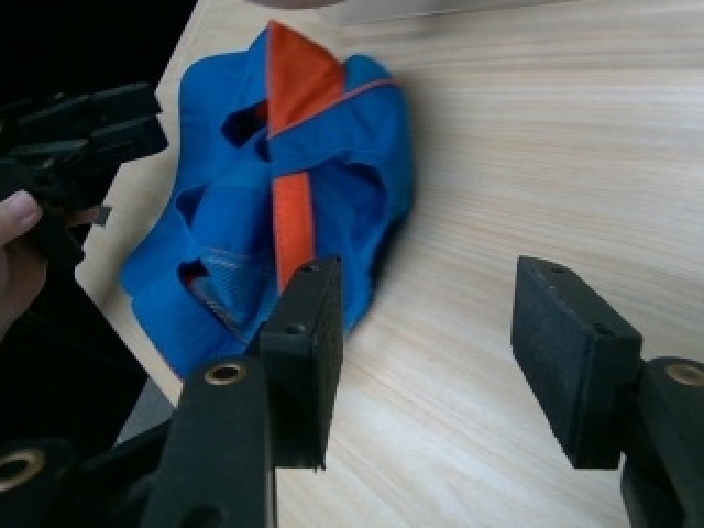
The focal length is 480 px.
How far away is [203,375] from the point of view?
71 millimetres

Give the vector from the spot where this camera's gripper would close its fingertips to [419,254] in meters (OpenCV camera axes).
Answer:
(0.011, -0.011, 0.086)

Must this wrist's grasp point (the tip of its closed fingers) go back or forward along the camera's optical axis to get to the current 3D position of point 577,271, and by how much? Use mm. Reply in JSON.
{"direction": "forward", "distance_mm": 38}

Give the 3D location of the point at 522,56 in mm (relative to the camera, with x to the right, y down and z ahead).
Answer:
(70, -85, 191)

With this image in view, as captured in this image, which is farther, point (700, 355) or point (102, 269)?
point (102, 269)

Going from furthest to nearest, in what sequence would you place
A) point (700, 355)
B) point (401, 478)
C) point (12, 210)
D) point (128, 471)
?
point (12, 210)
point (401, 478)
point (700, 355)
point (128, 471)

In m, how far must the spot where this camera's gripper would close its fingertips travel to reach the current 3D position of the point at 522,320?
0.024

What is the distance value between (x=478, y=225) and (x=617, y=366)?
11.8 cm

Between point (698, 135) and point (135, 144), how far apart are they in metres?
0.303

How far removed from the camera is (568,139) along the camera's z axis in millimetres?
166

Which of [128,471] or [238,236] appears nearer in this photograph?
[128,471]

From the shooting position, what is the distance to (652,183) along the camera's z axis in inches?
5.57

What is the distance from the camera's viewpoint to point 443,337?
17.7 centimetres

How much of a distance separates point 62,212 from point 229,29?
0.200 meters

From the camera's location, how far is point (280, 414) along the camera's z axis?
0.249 feet

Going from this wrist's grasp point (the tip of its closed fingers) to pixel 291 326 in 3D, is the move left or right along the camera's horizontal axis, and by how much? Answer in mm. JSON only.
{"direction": "left", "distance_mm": 27}

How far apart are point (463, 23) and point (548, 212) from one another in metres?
0.112

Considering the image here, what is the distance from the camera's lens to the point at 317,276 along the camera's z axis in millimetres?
94

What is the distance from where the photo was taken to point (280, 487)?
211mm

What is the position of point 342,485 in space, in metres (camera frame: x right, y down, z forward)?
(-0.004, 0.087, 0.189)

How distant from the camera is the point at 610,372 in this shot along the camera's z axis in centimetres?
6.9

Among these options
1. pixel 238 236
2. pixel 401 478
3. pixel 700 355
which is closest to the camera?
pixel 700 355

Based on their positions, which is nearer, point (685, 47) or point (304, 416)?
point (304, 416)

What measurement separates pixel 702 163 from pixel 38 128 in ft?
1.243

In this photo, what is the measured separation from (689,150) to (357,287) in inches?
5.04

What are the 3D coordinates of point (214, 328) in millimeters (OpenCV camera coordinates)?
(-71, 34, 255)

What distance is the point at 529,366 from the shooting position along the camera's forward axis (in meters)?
0.093
